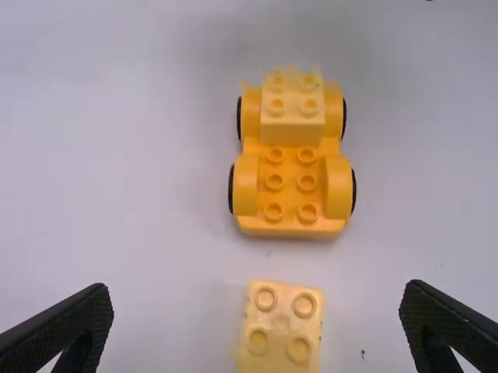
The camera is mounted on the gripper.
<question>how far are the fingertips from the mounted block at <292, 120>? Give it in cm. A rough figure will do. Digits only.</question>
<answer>9</answer>
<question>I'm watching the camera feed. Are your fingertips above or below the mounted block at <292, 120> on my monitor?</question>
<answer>below</answer>
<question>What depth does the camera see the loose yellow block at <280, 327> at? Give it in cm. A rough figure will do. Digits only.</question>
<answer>12</answer>
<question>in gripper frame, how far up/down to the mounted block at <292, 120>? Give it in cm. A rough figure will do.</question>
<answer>up by 4</answer>
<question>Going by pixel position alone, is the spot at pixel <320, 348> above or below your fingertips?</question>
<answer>below</answer>
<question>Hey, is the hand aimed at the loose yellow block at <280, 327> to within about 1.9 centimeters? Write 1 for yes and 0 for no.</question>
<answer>0</answer>
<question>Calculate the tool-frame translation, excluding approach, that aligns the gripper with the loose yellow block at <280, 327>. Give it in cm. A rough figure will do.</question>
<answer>right by 1, then down by 3</answer>
